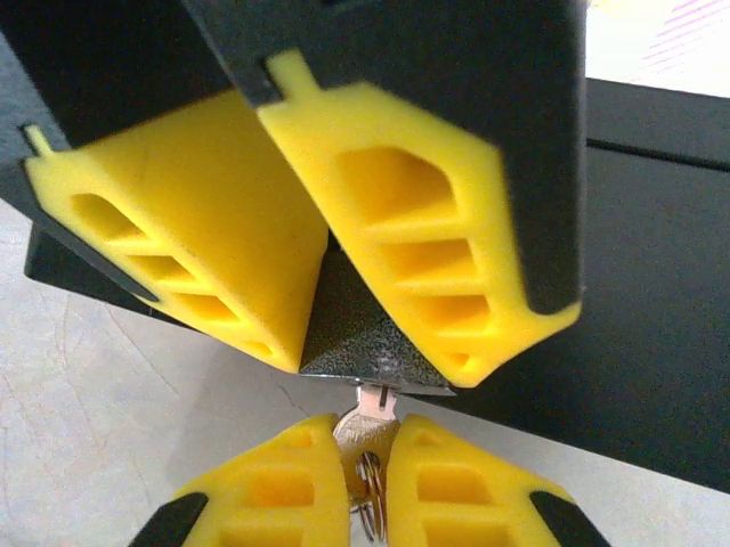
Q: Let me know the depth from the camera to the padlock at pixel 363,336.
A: 93 millimeters
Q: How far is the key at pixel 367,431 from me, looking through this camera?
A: 91 millimeters
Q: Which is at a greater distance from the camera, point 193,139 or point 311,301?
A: Point 311,301
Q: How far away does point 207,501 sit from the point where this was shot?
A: 62 millimeters
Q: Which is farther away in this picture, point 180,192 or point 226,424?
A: Point 226,424
